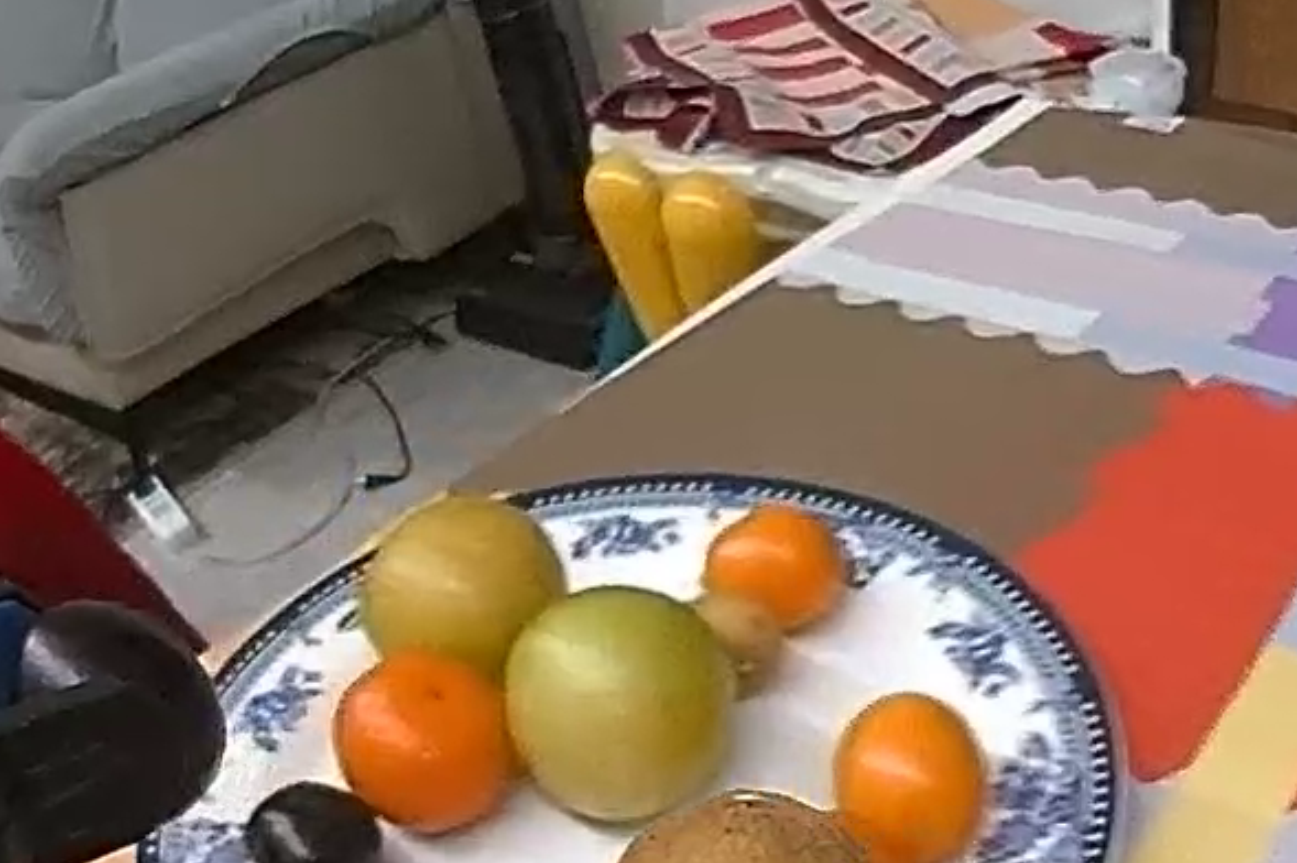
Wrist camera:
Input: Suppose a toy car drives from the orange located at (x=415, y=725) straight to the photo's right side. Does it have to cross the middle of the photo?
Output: Yes
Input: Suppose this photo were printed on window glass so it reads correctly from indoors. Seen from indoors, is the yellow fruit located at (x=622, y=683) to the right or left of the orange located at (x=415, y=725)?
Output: Right
